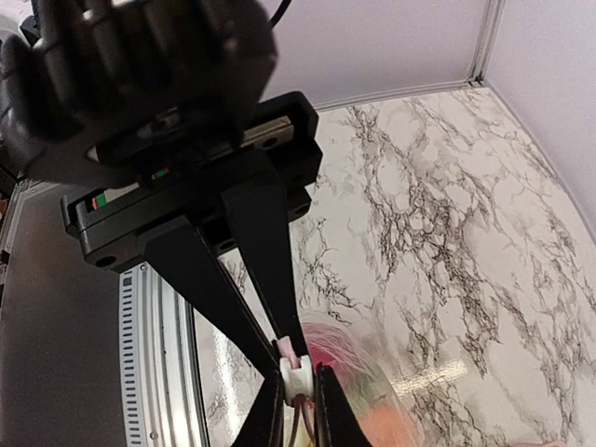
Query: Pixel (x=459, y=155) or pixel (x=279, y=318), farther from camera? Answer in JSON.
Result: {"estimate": "pixel (x=459, y=155)"}
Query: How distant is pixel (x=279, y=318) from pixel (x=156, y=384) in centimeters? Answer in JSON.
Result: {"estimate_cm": 41.6}
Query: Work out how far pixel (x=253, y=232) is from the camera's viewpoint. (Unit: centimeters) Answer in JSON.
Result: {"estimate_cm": 9.9}
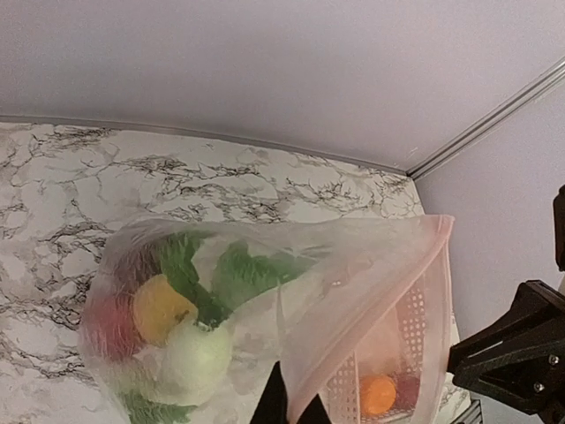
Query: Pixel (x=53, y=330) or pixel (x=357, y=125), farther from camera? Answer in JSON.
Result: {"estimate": "pixel (x=357, y=125)"}
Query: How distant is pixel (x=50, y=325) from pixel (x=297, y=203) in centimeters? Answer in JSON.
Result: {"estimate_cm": 47.2}
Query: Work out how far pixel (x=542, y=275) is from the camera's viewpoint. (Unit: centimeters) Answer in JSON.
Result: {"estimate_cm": 53.2}
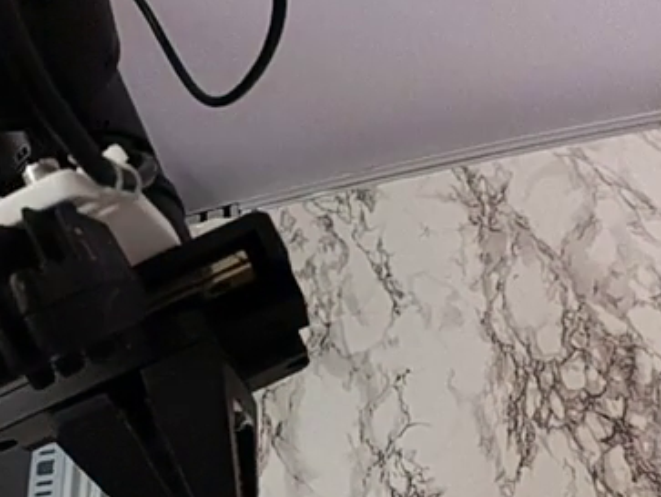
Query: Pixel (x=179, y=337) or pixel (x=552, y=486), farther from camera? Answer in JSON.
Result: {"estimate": "pixel (x=552, y=486)"}
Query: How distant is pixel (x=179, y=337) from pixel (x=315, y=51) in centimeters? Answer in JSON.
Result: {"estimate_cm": 56.9}
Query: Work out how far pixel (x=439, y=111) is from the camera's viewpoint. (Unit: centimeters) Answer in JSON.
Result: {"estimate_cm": 74.2}
